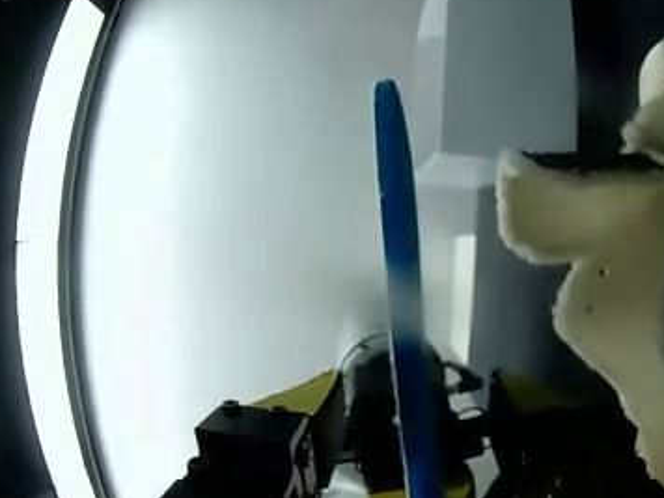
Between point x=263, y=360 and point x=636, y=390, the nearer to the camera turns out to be point x=636, y=390.
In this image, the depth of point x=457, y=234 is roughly 1.55 m.
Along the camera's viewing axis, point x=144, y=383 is 1.77 m out.
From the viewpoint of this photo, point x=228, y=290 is 1.71 m away.
